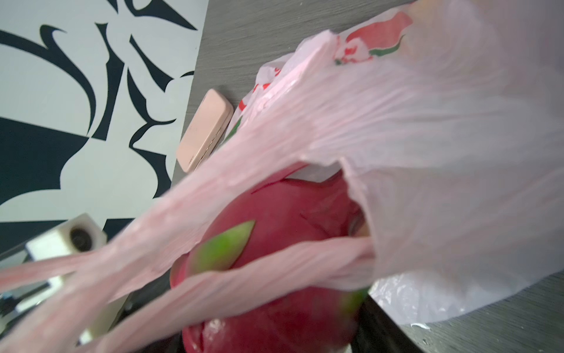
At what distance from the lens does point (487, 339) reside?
0.578 ft

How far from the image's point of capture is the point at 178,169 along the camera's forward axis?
19.15 inches

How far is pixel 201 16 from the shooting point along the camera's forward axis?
0.539 metres

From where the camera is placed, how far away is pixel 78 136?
400mm

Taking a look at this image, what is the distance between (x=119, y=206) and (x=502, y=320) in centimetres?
65.1

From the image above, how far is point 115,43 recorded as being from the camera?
0.414m

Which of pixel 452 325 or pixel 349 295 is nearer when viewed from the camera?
pixel 349 295

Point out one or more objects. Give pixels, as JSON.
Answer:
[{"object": "dragon fruit", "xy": [290, 214]}]

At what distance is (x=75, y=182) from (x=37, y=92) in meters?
0.163

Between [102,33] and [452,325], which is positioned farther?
[102,33]

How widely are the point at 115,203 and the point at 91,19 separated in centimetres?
35.7

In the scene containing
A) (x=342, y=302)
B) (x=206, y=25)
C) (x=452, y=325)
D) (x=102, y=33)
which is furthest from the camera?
(x=206, y=25)

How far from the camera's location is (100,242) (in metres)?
0.165

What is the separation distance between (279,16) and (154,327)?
0.429 m

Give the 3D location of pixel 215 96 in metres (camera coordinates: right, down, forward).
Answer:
(-0.105, -0.148, 0.382)

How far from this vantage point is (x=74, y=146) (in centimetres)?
39.9

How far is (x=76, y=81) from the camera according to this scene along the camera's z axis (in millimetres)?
382

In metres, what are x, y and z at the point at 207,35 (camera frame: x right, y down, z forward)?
(-0.149, -0.319, 0.471)
